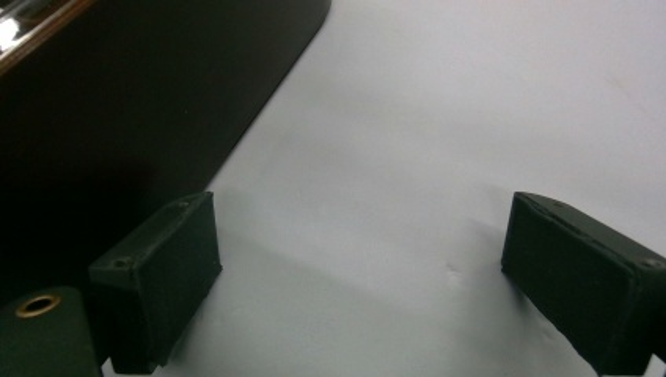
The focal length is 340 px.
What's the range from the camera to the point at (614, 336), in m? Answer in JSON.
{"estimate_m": 0.062}
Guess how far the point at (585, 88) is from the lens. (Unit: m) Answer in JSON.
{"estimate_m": 0.150}
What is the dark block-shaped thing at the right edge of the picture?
It appears to be one of the gripper's fingers.
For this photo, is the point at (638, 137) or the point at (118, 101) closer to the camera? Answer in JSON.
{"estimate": "point at (118, 101)"}
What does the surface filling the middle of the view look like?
It is a plain, pale grey or white surface with a few faint marks.
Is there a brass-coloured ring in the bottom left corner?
Yes, there is a small brass-coloured ring there.
